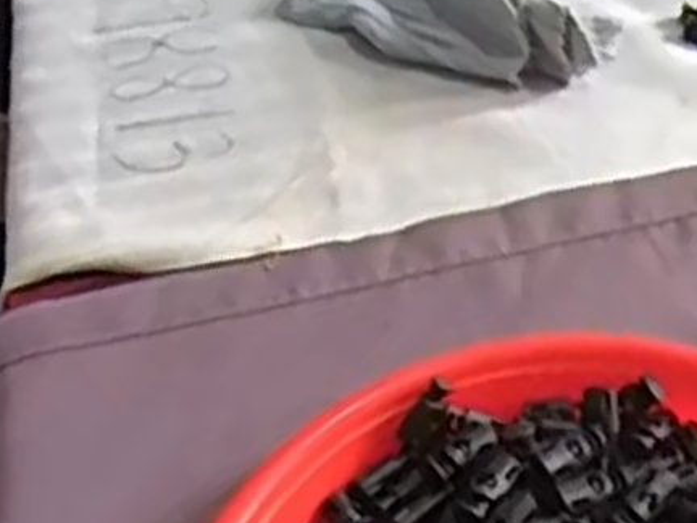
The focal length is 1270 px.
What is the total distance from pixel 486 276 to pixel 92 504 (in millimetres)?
185

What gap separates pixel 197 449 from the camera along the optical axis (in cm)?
50.5

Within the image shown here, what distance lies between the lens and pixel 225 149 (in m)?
0.64

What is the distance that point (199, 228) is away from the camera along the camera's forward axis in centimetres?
59.7

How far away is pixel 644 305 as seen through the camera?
52.5cm

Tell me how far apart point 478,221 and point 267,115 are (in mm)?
146

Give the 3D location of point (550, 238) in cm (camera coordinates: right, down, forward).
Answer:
(8.8, -1.0, 55.0)

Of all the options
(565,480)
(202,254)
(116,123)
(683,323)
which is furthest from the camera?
(116,123)

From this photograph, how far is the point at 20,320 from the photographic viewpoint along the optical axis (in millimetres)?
565

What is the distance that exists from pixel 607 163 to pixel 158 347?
22.0 centimetres

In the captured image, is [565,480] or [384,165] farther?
[384,165]

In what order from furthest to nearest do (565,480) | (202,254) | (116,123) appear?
(116,123) > (202,254) > (565,480)

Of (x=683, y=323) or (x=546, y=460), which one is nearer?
(x=546, y=460)

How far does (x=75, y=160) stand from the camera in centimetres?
63.9

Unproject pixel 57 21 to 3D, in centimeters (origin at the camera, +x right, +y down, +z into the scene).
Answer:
(-15.5, -12.8, 72.3)

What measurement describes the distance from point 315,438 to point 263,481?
2.5cm

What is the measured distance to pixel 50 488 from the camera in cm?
49.5

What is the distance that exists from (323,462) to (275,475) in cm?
1.9

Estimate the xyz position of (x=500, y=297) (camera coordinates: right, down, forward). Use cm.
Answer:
(6.5, 1.5, 53.8)

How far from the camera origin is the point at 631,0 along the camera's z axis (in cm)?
66.9

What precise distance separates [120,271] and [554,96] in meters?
0.23

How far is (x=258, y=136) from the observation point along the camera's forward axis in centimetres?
64.2
